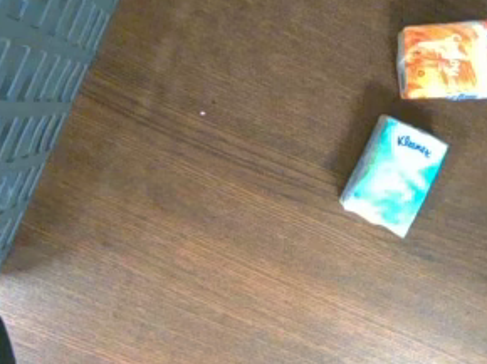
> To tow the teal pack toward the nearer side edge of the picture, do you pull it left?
no
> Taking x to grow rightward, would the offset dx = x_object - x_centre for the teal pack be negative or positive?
positive
